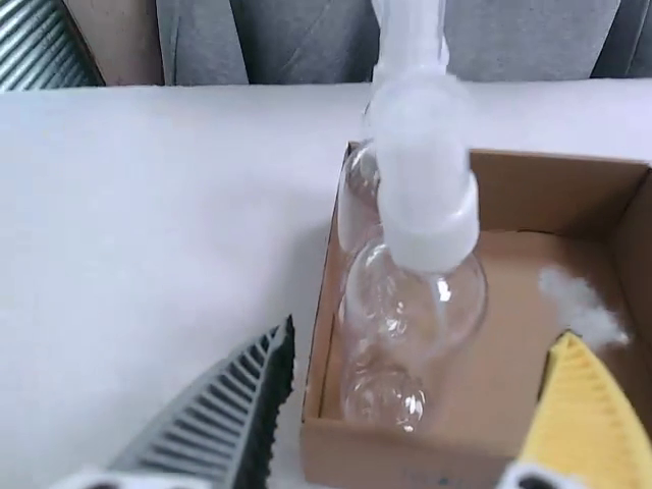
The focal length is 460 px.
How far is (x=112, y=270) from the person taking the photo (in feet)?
0.98

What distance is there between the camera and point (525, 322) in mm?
252

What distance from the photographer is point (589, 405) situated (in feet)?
0.28

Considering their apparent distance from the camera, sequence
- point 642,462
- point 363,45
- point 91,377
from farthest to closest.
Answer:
1. point 363,45
2. point 91,377
3. point 642,462

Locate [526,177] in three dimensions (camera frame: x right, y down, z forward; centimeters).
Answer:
(11.6, -4.1, 27.1)

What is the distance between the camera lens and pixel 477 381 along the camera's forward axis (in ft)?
0.75

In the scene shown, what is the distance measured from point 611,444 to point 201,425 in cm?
7.4

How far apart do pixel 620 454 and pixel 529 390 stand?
163mm

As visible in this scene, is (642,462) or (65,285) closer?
(642,462)

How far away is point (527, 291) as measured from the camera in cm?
26.5

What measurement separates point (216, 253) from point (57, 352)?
0.11 meters

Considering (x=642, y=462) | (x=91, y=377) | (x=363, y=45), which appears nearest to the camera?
(x=642, y=462)

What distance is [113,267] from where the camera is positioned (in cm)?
30.1

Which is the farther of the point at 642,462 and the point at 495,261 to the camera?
the point at 495,261

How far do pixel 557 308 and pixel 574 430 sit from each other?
195 mm

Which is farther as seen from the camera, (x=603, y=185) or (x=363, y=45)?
(x=363, y=45)

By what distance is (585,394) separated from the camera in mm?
90

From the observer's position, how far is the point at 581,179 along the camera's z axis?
0.27 metres

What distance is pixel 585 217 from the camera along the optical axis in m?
0.28

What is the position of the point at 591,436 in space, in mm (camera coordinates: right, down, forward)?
(46, 33, 80)

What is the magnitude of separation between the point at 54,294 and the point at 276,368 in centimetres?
23.6

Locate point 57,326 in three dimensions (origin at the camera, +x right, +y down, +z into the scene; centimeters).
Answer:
(-16.0, 4.7, 27.3)
